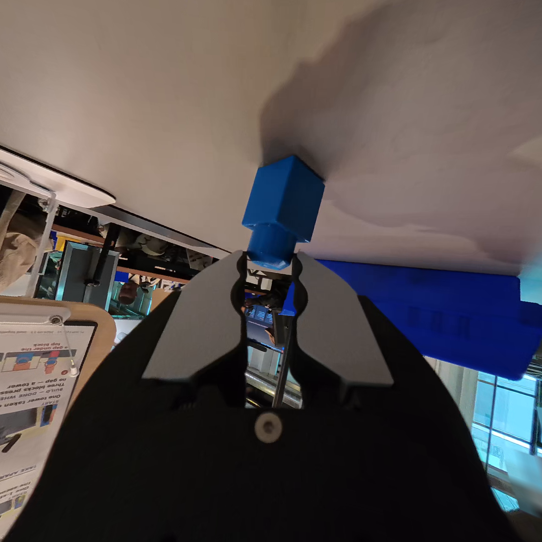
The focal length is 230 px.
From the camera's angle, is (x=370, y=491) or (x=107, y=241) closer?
(x=370, y=491)

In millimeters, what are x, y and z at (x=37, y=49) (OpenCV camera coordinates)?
(-93, -88, 91)

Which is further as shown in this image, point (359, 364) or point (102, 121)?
point (102, 121)

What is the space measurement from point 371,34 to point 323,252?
0.868 feet

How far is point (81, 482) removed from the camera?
0.136 feet

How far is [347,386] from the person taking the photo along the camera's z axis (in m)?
0.062

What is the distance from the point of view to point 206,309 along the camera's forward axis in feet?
0.278

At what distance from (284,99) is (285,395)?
17.673ft

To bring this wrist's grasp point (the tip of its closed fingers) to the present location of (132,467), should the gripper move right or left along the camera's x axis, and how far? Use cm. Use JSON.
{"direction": "left", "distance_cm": 2.5}

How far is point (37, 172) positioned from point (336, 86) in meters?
0.310

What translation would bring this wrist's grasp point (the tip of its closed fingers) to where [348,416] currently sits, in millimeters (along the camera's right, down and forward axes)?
(18, 43, -92)

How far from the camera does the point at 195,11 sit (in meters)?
0.066

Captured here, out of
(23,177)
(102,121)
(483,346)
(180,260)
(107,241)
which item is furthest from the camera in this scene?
(180,260)

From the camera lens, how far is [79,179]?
24.2 centimetres

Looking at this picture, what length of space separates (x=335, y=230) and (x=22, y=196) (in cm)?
113.4

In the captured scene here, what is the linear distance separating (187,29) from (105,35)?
0.033 metres

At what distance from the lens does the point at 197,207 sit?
24.8cm

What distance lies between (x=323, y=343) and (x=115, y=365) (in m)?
0.062

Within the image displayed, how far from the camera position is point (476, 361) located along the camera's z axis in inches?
8.97

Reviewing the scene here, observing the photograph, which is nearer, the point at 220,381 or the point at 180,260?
the point at 220,381

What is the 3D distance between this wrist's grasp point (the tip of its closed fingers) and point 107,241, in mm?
1072

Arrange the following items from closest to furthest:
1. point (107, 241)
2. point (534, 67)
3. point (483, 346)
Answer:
point (534, 67)
point (483, 346)
point (107, 241)

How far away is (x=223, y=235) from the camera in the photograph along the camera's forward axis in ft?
1.159

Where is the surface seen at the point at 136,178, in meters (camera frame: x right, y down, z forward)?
(-0.120, -0.083, 0.203)

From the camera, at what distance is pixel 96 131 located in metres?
0.142

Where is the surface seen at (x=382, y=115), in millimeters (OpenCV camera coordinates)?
(42, -59, 86)

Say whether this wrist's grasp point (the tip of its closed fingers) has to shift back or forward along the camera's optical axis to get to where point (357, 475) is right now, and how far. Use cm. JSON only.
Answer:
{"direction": "back", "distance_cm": 10.1}
